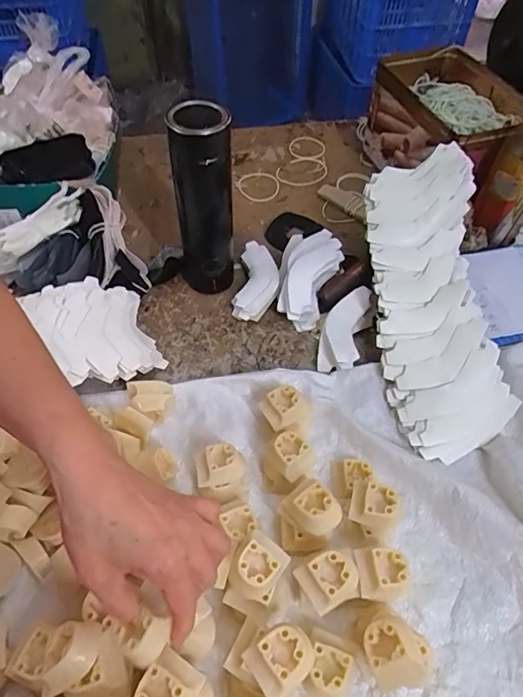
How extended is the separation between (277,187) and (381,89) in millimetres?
205

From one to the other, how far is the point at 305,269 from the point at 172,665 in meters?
0.44

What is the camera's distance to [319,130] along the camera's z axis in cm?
85.5

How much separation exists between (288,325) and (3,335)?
0.35 metres

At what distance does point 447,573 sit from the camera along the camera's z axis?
425 millimetres

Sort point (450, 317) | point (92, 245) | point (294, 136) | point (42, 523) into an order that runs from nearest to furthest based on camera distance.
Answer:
1. point (42, 523)
2. point (450, 317)
3. point (92, 245)
4. point (294, 136)

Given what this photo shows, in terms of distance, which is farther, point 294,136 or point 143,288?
point 294,136

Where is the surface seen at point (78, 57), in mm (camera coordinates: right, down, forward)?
(-250, -398, 641)

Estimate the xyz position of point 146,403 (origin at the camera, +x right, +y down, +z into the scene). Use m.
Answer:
(-0.118, 0.057, 0.480)

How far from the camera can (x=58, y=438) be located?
0.28 meters

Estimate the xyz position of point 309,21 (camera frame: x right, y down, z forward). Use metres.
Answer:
(0.182, -1.251, 1.795)

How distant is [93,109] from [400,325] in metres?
0.52

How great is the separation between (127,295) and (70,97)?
0.999 feet

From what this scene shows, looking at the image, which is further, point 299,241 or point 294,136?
point 294,136

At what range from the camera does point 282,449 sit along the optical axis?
0.45 meters

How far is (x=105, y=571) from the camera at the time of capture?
0.903 ft

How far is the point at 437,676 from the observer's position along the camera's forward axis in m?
0.38

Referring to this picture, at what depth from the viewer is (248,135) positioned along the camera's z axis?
83.9 cm

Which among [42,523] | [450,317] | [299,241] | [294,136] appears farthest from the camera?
[294,136]

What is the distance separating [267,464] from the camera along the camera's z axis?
0.46 m

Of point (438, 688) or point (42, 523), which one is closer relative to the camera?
point (438, 688)

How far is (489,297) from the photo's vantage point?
598 millimetres

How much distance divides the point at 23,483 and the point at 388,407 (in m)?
0.37
